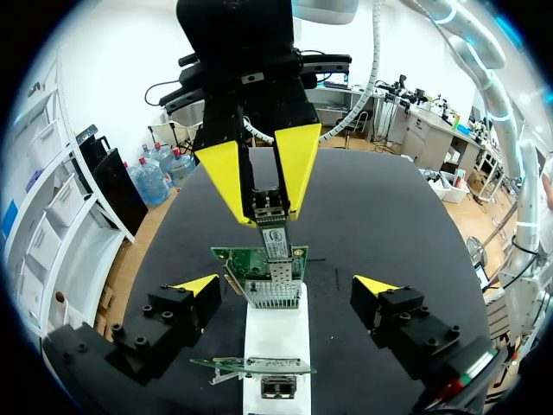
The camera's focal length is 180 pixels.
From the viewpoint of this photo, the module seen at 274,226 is 91 millimetres away.
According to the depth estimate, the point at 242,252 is 121 millimetres from the camera.
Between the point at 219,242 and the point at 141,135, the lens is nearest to the point at 219,242.
